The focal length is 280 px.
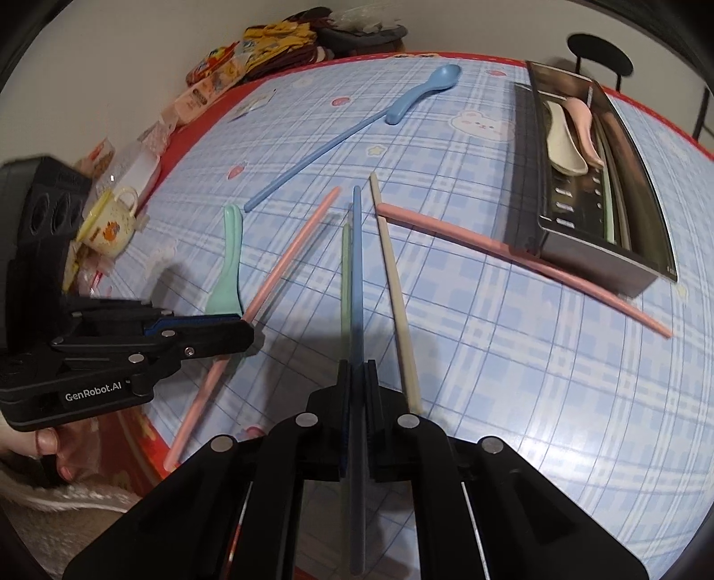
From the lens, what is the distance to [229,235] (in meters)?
0.21

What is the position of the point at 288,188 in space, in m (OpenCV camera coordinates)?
(-0.062, -0.098, 0.232)

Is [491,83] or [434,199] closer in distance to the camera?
[434,199]

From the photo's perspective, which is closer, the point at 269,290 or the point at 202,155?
the point at 269,290

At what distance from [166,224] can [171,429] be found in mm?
262

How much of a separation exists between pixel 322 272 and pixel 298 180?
0.11 metres

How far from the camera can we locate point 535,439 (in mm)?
101

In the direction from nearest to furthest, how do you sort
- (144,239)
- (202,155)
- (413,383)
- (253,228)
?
(413,383) < (253,228) < (144,239) < (202,155)

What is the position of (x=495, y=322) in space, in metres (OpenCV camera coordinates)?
(0.075, 0.014, 0.133)

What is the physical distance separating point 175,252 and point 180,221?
0.05 meters

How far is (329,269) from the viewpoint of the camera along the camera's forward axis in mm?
179

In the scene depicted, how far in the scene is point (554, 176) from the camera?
0.16 metres

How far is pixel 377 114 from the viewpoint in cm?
24.3

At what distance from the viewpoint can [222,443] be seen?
65mm

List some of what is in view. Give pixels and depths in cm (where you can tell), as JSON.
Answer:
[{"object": "beige chopstick", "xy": [395, 290], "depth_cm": 15.4}, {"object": "beige spoon", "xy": [562, 138], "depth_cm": 14.7}, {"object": "dark blue chopstick", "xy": [357, 267], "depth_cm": 16.4}, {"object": "pink spoon", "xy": [584, 125]}, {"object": "blue plaid cloth", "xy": [513, 379], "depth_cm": 11.8}, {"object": "metal utensil box", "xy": [594, 254]}]

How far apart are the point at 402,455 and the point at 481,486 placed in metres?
0.03

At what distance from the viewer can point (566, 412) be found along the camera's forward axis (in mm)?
100

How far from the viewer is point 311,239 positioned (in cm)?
19.5
